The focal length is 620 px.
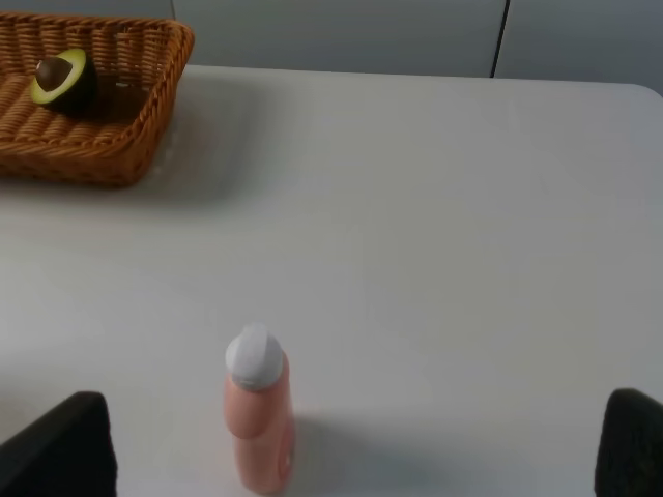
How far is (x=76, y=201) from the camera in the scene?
1.715 ft

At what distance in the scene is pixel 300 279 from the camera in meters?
0.470

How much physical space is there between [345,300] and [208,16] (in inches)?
19.20

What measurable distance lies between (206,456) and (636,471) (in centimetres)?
31.3

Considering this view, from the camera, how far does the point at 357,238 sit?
497mm

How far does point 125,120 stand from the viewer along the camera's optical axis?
0.579 metres

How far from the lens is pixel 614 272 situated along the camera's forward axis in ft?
1.557

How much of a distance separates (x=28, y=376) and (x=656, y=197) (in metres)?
0.503

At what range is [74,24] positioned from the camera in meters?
0.593

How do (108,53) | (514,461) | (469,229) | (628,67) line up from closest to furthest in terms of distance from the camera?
(514,461)
(469,229)
(108,53)
(628,67)

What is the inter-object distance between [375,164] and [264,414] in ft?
0.996

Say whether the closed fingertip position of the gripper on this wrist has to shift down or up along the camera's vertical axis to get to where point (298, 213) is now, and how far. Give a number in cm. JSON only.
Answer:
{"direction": "up", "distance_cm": 6.3}

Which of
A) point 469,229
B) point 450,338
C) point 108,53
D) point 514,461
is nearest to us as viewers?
point 514,461

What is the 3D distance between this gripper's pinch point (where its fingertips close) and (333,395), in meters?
0.291

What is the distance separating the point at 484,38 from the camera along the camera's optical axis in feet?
2.426

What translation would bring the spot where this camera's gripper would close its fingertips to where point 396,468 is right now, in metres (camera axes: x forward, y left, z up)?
(0.253, -0.035, -0.097)

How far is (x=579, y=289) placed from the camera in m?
0.464

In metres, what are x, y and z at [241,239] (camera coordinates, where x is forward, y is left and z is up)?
(0.496, 0.070, 0.011)

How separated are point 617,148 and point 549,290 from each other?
193 mm

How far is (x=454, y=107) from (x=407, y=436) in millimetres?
350

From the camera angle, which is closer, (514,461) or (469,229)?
(514,461)

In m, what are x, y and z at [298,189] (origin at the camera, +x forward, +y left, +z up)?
(0.535, 0.026, 0.055)

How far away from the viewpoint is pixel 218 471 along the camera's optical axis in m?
0.371

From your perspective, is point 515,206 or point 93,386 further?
point 515,206

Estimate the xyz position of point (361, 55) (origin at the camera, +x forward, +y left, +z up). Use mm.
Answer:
(781, -39, 247)

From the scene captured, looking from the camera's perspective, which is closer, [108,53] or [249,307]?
[249,307]

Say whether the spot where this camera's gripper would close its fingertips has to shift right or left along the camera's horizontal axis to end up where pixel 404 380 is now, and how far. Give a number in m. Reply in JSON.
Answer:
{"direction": "right", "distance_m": 0.045}
